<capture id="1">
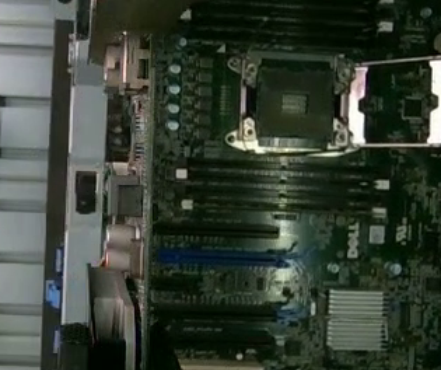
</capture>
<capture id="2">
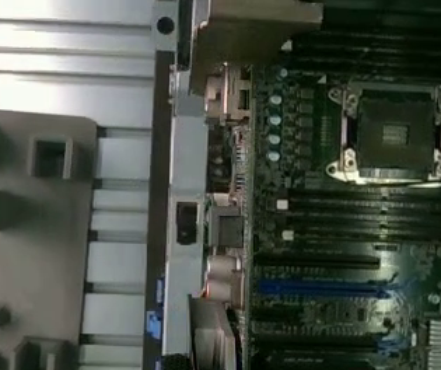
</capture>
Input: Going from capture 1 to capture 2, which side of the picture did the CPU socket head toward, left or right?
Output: Right
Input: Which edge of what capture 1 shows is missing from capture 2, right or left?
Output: Right
